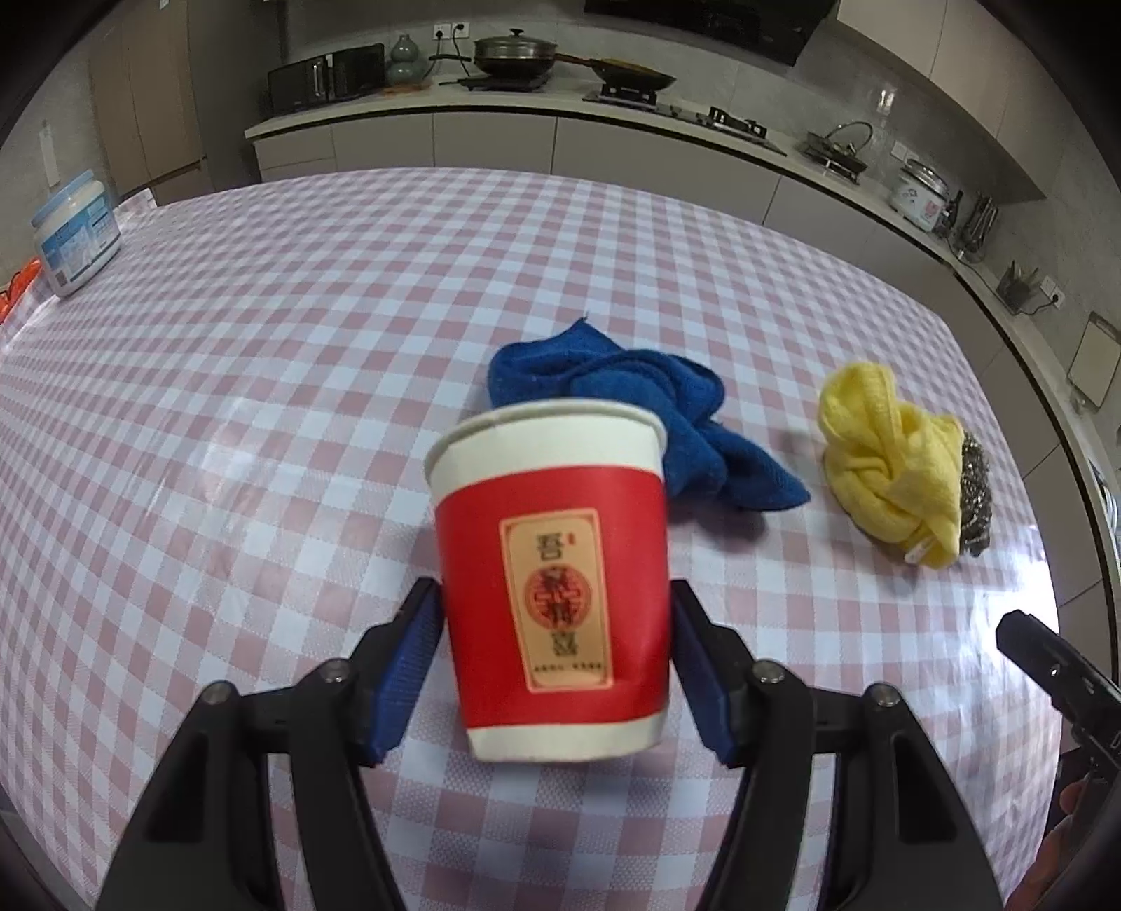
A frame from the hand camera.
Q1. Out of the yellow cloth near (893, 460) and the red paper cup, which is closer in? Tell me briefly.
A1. The red paper cup is closer to the camera.

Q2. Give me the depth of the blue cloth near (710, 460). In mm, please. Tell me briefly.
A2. Its depth is about 138 millimetres.

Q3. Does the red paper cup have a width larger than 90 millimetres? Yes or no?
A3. no

